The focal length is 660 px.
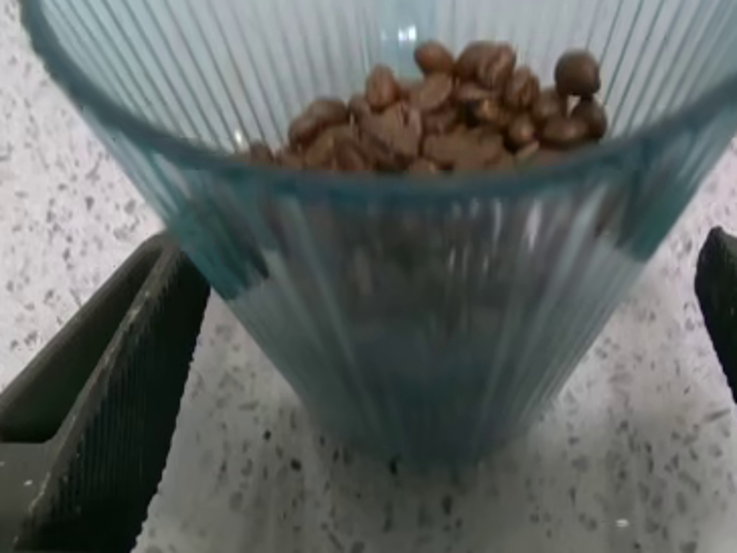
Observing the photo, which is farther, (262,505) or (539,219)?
(262,505)

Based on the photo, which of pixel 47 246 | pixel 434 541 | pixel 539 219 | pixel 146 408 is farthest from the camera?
pixel 47 246

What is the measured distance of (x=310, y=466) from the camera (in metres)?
0.147

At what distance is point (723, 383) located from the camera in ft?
0.487

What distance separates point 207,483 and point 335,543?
3.2 centimetres

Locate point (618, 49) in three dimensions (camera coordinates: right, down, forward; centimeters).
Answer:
(4.4, -4.0, 11.3)

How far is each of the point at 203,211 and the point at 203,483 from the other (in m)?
0.100

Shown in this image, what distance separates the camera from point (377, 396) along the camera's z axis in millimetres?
100

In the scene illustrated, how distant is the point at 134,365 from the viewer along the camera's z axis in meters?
0.092

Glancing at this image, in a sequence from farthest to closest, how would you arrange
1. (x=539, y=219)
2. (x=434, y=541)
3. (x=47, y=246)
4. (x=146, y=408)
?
(x=47, y=246) → (x=434, y=541) → (x=146, y=408) → (x=539, y=219)

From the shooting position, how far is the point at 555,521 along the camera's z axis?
13.6cm

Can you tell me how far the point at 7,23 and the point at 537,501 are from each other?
238 mm

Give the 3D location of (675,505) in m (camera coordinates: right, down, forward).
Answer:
(0.065, 0.049, 0.136)

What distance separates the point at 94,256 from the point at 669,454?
153 millimetres

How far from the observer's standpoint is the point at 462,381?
92mm

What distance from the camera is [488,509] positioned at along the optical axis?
13.9cm

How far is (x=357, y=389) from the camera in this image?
0.101 metres

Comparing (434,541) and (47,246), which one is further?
(47,246)

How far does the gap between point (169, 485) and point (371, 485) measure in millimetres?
45

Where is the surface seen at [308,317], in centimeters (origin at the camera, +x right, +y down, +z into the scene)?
(-0.7, 0.5, 7.8)

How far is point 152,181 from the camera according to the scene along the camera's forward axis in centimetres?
6.7

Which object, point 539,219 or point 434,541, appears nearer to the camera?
point 539,219
